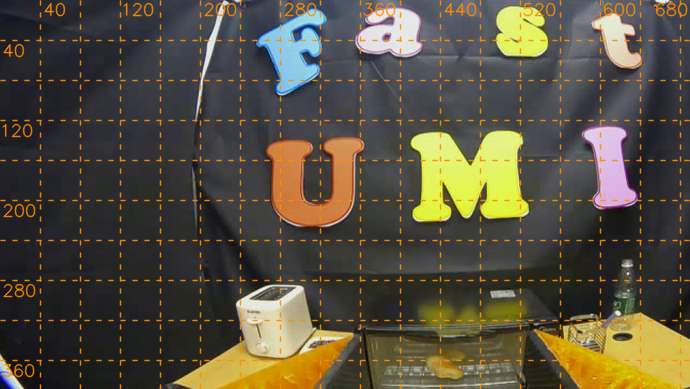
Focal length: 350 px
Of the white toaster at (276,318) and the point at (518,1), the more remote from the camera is the point at (518,1).
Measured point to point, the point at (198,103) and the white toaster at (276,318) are 807mm apart.
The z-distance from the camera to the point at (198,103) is 1050mm.
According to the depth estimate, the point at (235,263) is 1001mm from the camera.
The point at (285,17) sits 1038mm from the camera.
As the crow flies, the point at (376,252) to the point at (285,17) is 929mm.
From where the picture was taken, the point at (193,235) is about 990mm away.
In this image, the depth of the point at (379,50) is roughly 956mm.
